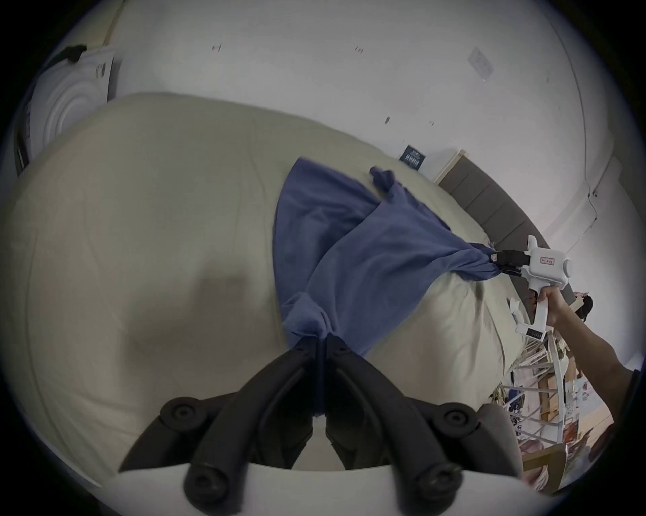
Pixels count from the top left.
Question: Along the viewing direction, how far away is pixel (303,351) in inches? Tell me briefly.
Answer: Approximately 3.4 inches.

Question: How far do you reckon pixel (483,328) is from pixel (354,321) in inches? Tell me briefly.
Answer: Around 14.5 inches, point to point.

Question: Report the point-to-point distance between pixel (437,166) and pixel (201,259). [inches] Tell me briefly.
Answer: 59.5 inches

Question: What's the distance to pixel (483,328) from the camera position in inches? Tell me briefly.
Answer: Estimated at 12.3 inches.

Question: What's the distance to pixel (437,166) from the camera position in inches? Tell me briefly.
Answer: 44.2 inches.

